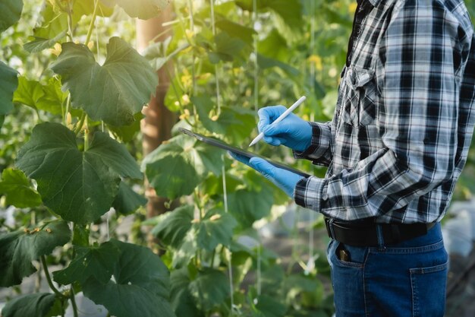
From the viewpoint of this photo, the stylus pen is 6 ft away.
